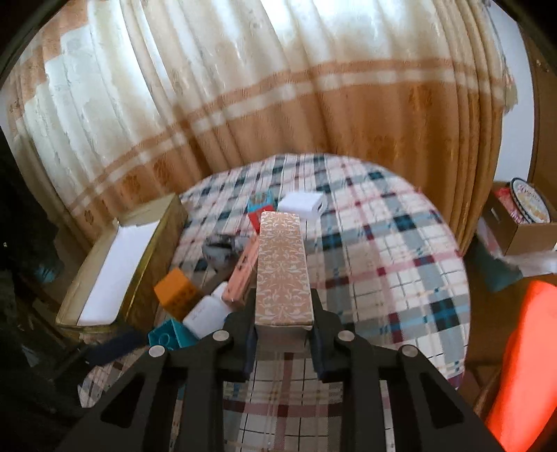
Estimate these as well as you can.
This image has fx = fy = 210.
[request] For this image, determine the depth of the patterned box. Answer in m.
[reply] 0.105m
[request] Determine the physical width of the patterned box. Answer in m.
[reply] 0.025m
